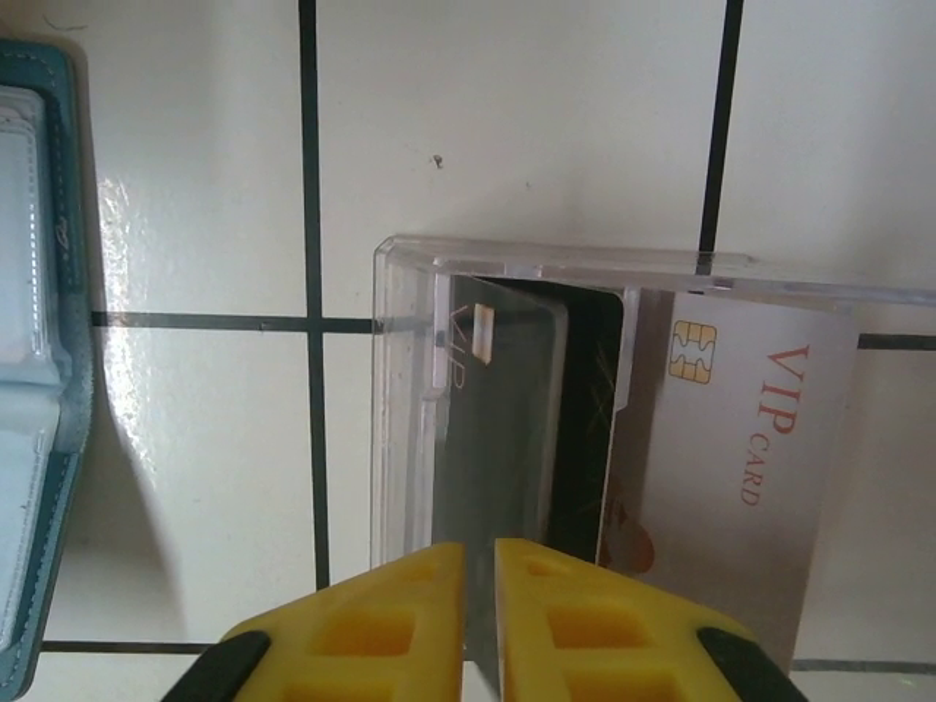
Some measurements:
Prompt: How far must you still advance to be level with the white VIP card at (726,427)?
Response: 2.2 cm

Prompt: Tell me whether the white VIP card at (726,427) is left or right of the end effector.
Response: Right

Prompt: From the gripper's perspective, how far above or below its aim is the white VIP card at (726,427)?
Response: Up by 1.3 cm

